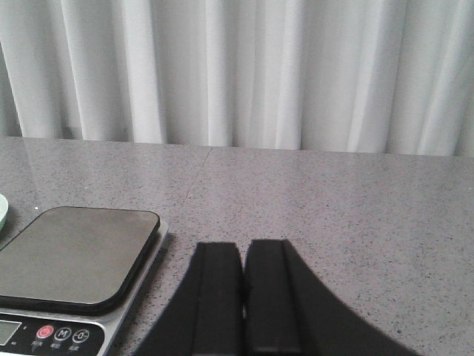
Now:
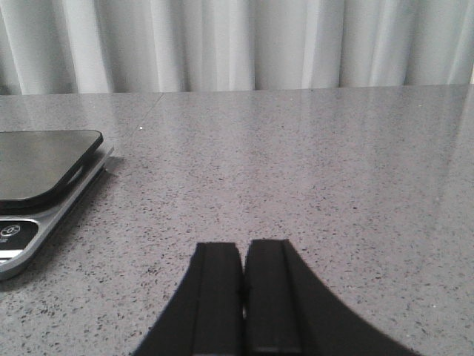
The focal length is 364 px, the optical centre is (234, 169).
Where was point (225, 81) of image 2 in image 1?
[272, 137]
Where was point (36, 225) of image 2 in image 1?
[103, 331]
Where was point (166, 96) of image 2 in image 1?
[214, 151]
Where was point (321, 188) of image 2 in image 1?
[365, 298]
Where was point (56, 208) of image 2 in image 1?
[119, 311]
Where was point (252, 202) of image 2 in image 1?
hidden
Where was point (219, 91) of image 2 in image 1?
[265, 149]
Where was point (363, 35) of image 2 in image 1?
[414, 104]
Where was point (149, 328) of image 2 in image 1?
out of view
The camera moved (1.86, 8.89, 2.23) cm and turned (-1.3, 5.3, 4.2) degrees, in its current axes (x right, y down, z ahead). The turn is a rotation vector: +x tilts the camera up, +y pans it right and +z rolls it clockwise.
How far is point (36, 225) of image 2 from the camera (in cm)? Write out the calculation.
Match in image 1: (103, 331)
Lens distortion: small
Corrected for the turn = (103, 331) rotated by (1.3, -5.3, -4.2) degrees = (78, 338)
Shift in y = 338 - 225 = 113 px
Pixels from centre = 338 - 169 = 169 px
Depth = (focal length * move down - pixels from centre * move ahead) / shift = (364 * 8.89 - 169 * 2.23) / 113 = (3235.96 - 376.87) / 113 = 2859.09 / 113 = 25.3 cm
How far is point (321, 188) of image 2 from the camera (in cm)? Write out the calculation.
Match in image 1: (365, 298)
Lens distortion: small
Corrected for the turn = (365, 298) rotated by (1.3, -5.3, -4.2) degrees = (336, 277)
Shift in y = 277 - 188 = 89 px
Pixels from centre = 277 - 169 = 108 px
Depth = (focal length * move down - pixels from centre * move ahead) / shift = (364 * 8.89 - 108 * 2.23) / 89 = (3235.96 - 240.84) / 89 = 2995.12 / 89 = 33.7 cm
